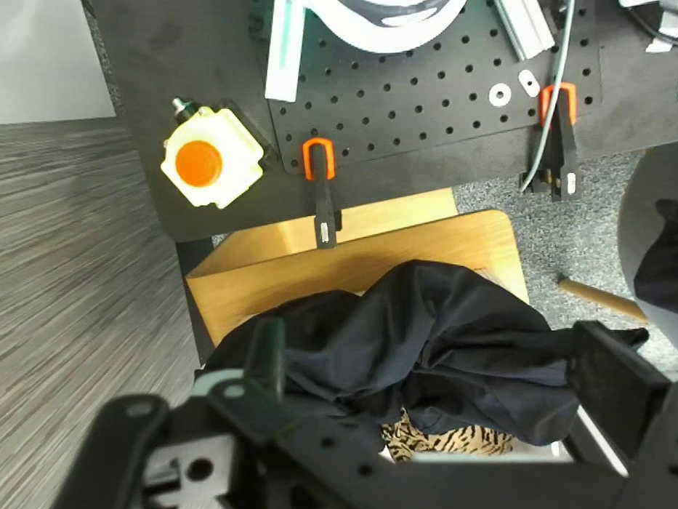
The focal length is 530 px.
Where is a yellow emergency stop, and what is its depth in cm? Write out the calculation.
Pixel: (213, 157)
Edges: (181, 123), (241, 193)
Size in the image = √((241 - 181)² + (193 - 123)²) = 92 px
True size ≈ 8.3 cm
Distance from the camera = focal length × true size / size in the image = 530 × 8.3 / 92 = 47.8 cm
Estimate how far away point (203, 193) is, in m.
0.48
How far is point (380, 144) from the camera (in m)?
0.52
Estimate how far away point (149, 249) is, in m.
1.03
